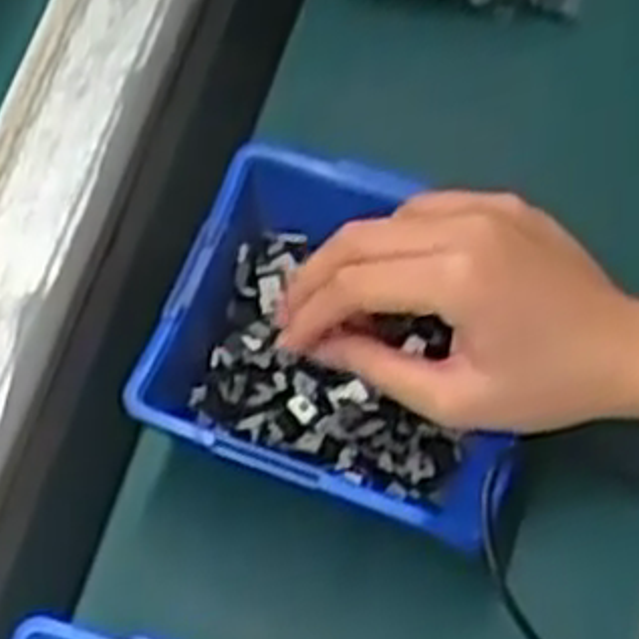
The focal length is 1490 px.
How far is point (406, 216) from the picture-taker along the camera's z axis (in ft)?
1.702

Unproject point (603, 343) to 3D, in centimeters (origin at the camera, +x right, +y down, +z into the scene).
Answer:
(9.6, 0.8, 51.5)

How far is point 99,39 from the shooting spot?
0.517m

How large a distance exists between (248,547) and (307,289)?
0.106 meters

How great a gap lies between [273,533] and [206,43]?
187 mm

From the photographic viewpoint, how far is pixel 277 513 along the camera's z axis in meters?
0.564

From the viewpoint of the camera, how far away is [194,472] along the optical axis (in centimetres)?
55.8

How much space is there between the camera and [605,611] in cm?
58.8

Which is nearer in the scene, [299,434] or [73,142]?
[73,142]

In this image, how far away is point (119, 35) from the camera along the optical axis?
0.516 metres

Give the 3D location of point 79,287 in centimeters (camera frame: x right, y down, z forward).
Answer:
(-8.0, -1.1, 49.4)

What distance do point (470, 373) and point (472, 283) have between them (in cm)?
3.2

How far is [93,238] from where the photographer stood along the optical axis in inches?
19.61

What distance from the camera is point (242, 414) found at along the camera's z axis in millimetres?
562

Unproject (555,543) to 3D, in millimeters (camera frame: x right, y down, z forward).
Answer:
(91, 87, 587)

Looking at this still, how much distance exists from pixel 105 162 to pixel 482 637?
224mm

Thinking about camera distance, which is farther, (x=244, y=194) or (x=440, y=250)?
(x=244, y=194)

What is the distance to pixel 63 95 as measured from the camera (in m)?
0.506

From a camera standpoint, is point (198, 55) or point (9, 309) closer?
point (9, 309)

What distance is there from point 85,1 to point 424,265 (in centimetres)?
15.4
